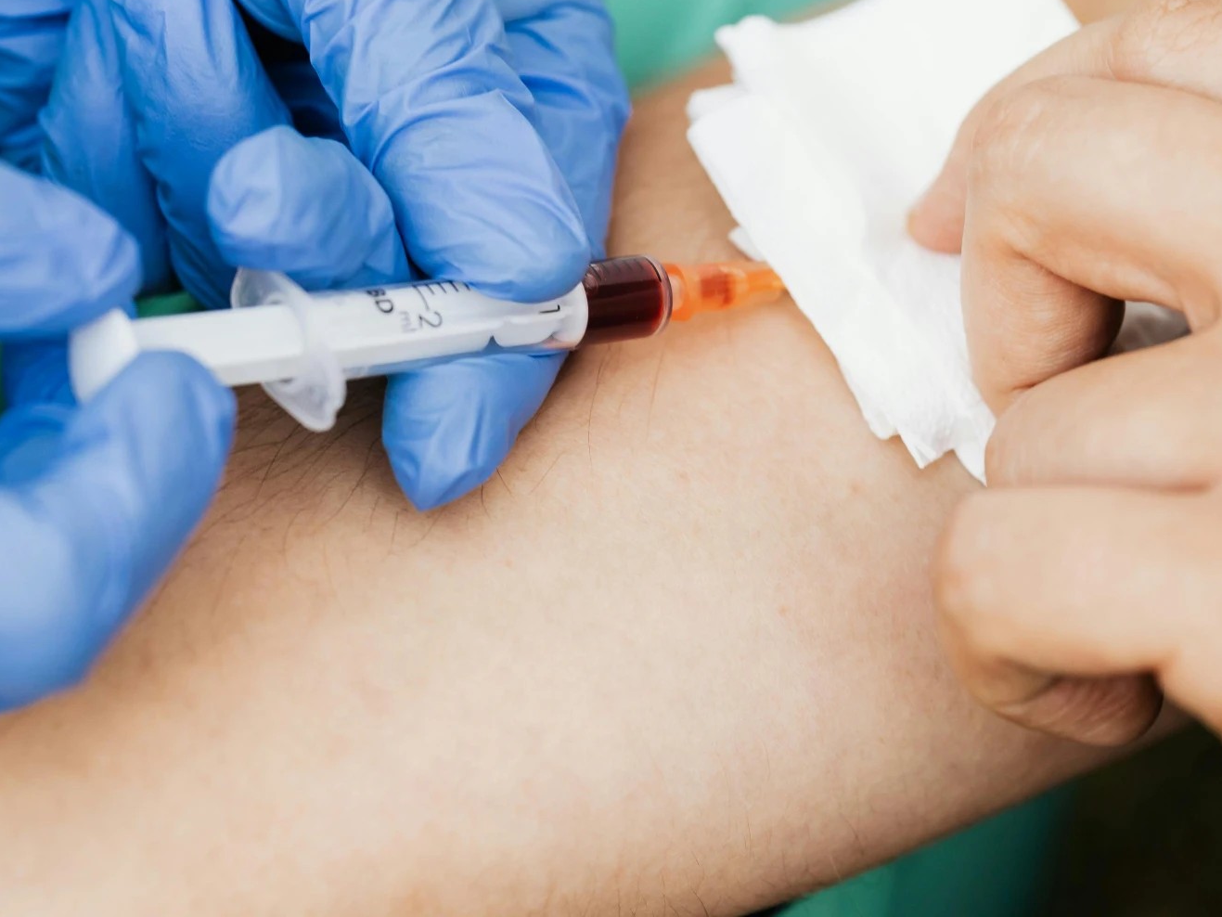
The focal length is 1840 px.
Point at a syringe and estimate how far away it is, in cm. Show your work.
Position in the image: (404, 329)
Edge pixels: (70, 362), (776, 290)
Size in pixels = sqrt((776 - 70)^2 + (362 - 290)^2) = 710 px
Actual size ≈ 8.5 cm
Depth = focal length * actual size / size in pixels = 1840 * 8.5 / 710 = 22.0 cm
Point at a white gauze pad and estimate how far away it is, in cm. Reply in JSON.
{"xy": [874, 163], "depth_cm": 26.1}
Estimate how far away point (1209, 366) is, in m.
0.190
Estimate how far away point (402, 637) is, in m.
0.229
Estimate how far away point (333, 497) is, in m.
0.240
